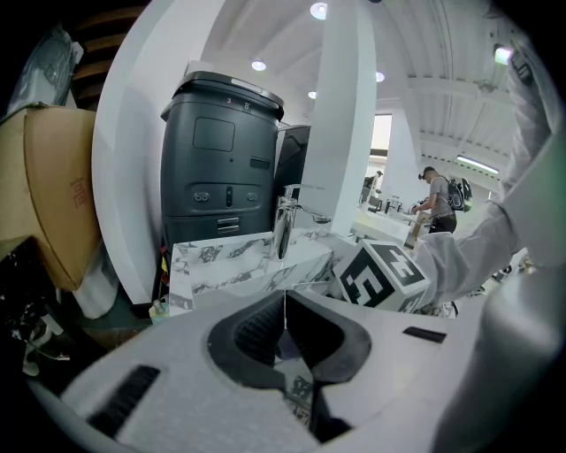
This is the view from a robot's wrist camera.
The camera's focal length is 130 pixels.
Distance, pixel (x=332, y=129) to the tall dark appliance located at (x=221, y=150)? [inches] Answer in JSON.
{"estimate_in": 18.3}

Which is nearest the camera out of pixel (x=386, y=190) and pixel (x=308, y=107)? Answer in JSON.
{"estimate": "pixel (x=386, y=190)"}

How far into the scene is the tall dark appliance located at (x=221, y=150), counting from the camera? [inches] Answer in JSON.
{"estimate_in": 18.0}

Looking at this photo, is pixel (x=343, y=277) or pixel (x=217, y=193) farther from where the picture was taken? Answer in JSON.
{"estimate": "pixel (x=217, y=193)"}

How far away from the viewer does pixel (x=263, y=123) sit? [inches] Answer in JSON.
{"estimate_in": 20.5}

